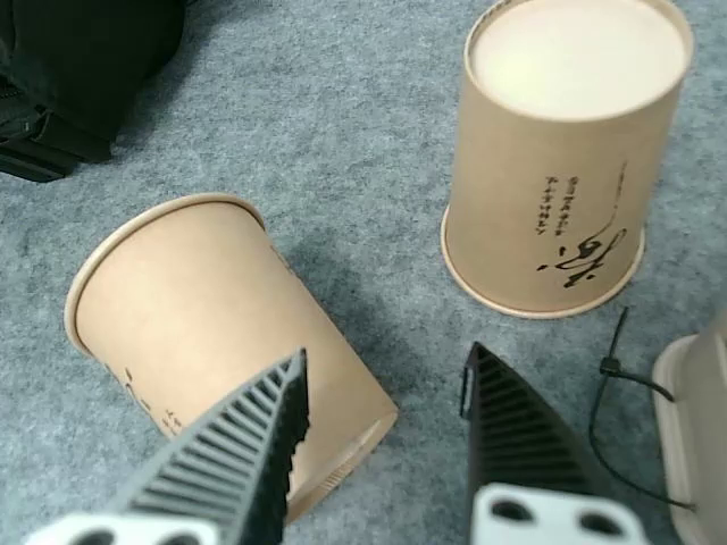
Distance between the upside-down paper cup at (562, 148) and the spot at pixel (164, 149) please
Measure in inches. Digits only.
7.9

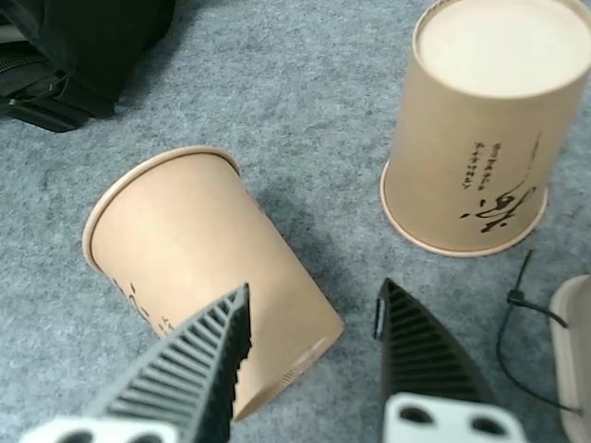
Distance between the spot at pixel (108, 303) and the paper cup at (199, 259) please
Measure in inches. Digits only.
4.0

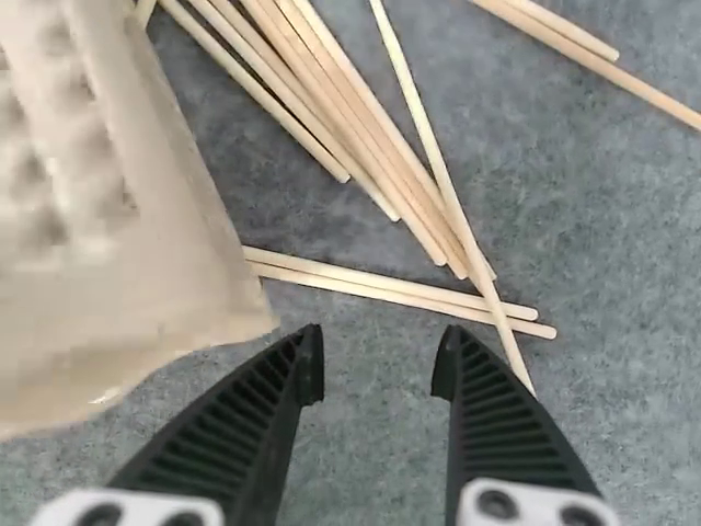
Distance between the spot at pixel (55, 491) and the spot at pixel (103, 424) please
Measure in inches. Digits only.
1.5

